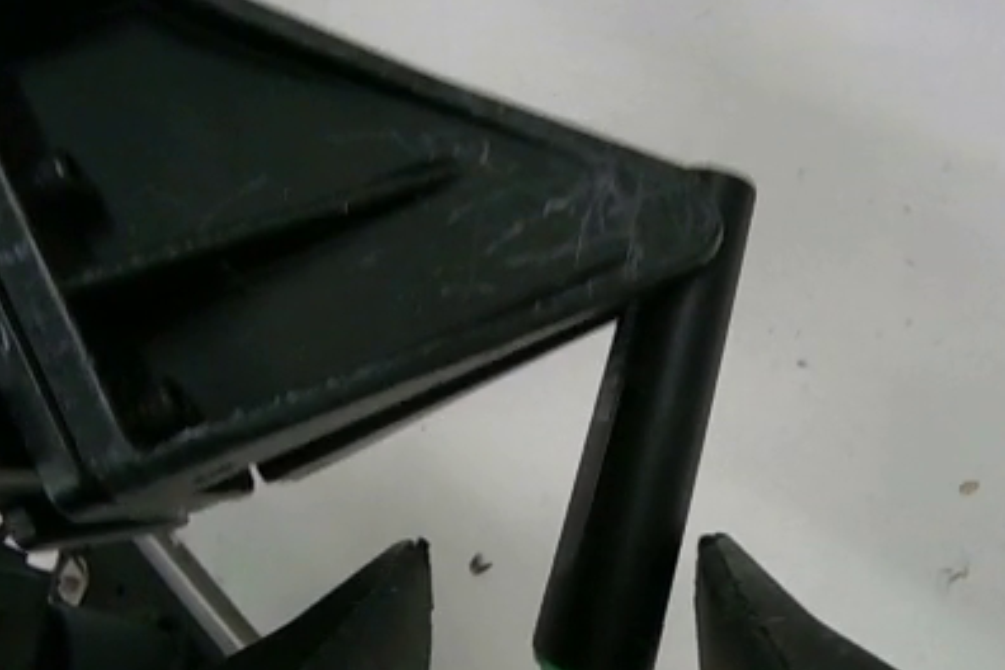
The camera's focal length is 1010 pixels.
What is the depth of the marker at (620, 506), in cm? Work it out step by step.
Actual size ≈ 1.6 cm
Endpoints: (572, 496), (686, 522)
Size in pixels = √((686 − 572)² + (522 − 496)²) = 117 px
Distance = focal length × actual size ÷ size in pixels = 1010 × 1.6 ÷ 117 = 13.8 cm
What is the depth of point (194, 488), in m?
0.12
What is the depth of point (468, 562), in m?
0.39
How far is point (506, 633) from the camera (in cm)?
37.0
